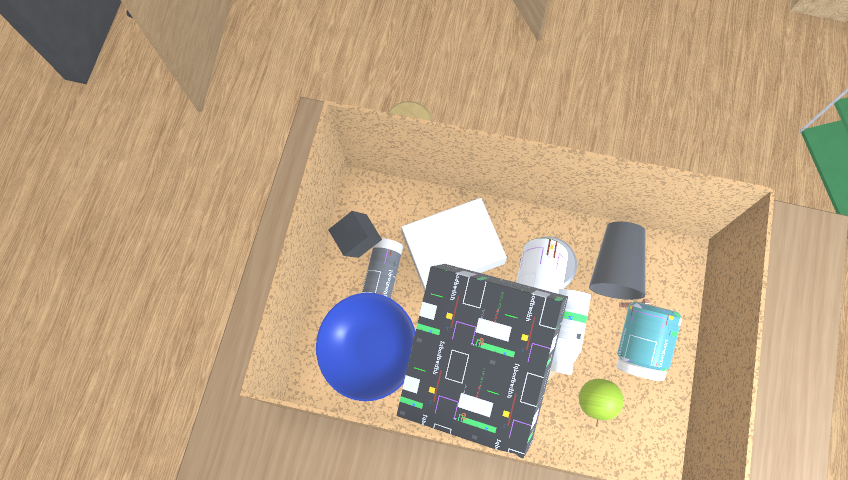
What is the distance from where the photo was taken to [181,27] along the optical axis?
79.49 inches

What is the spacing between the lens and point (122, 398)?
6.575 feet

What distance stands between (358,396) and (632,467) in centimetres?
40.8

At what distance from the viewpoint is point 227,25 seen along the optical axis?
2342 millimetres

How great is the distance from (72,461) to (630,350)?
1629 millimetres

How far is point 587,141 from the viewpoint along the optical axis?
86.83 inches

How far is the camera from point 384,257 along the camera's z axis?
1.08 m

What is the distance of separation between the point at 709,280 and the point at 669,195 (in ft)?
0.57

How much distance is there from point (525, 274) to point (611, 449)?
0.29 metres

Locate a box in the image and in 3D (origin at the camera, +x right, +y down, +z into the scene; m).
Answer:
(454,240), at (0.046, 0.001, 1.094)

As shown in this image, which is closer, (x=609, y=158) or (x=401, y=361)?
(x=609, y=158)

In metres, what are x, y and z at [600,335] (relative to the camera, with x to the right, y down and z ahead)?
(0.268, 0.145, 1.089)

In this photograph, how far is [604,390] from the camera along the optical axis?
1007mm

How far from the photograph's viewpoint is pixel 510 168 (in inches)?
40.82

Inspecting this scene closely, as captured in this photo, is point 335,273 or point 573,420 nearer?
point 573,420

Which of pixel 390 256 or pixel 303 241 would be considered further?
pixel 390 256

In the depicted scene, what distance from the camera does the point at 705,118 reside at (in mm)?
2221

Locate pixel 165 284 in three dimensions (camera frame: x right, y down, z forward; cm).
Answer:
(-75.5, 13.0, 209.6)

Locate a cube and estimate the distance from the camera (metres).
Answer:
(354, 234), 1.057 metres
